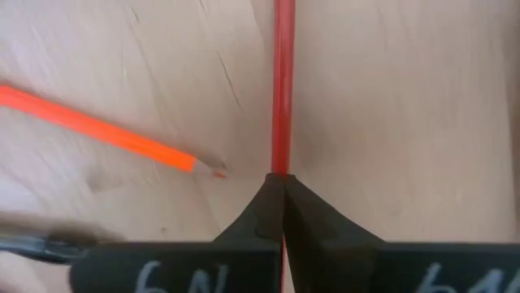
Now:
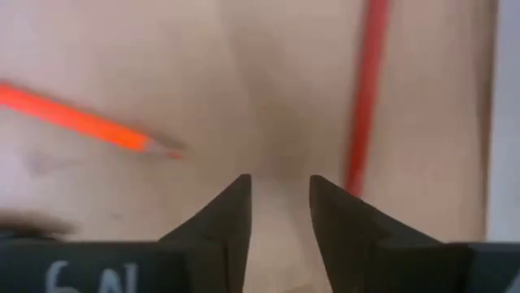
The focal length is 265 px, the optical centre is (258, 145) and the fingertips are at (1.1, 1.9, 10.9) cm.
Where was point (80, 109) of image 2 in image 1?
[136, 133]
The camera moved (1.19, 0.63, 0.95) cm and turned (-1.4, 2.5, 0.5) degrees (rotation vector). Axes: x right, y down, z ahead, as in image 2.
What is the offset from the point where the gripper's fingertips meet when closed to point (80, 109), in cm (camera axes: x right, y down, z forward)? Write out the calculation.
Match in image 1: (136, 133)
Lens distortion: small
Corrected for the turn = (136, 133) rotated by (1.4, -2.5, -0.5) degrees = (121, 127)
Disparity in x = 121 - 80 = 41 px
Pixels from centre = 121 - 258 = -137 px
Depth = (focal length * move right - pixels from centre * move ahead) / disparity = (265 * 1.19 - (-137) * 0.95) / 41 = (315.35 - (-130.15)) / 41 = 445.5 / 41 = 10.9 cm
Right of the camera = (x - centre x) * depth / focal length = (80 - 258) * 10.9 / 265 = -7.3 cm
Down from the camera = (y - centre y) * depth / focal length = (109 - 145) * 10.9 / 265 = -1.5 cm
From the fingertips = (right, down, depth) - fingertips = (-7.3, -1.5, 10.9) - (1.1, 1.9, 10.9) = (-8.4, -3.4, 0.0) cm
If I closed now, would that point be between the fingertips? no
